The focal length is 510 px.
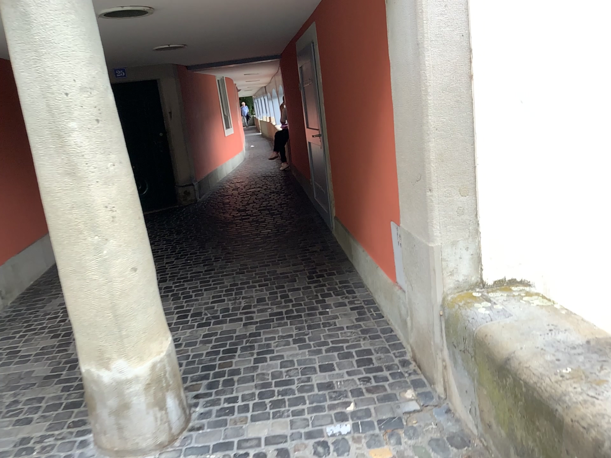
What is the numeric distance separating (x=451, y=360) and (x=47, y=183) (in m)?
1.91

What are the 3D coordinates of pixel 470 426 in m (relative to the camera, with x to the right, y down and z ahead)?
(0.73, 0.85, 2.20)

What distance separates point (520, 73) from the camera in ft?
6.98

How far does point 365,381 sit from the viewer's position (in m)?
2.65

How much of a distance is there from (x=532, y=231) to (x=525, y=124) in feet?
1.63

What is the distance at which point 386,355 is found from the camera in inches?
113

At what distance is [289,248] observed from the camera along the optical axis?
195 inches

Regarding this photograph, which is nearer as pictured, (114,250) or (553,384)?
(553,384)

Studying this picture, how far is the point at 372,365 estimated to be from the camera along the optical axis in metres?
2.79

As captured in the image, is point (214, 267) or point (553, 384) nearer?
point (553, 384)

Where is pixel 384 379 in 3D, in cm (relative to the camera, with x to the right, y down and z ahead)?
(44, 78, 265)

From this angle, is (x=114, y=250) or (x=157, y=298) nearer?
(x=114, y=250)

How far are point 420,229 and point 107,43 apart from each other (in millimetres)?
3755

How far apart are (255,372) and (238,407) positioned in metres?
0.33

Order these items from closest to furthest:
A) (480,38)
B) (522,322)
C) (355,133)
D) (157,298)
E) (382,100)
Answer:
(522,322) < (480,38) < (157,298) < (382,100) < (355,133)

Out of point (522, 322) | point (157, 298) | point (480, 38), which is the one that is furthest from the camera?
point (157, 298)

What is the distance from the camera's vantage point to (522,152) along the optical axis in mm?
2248

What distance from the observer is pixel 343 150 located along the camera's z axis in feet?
13.8

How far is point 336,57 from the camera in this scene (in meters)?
3.98

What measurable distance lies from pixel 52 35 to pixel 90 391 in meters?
1.61

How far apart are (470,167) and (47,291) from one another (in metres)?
3.96

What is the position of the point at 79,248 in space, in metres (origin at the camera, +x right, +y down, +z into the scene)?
(-0.90, 0.08, 2.08)

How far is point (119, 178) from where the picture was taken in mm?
2160
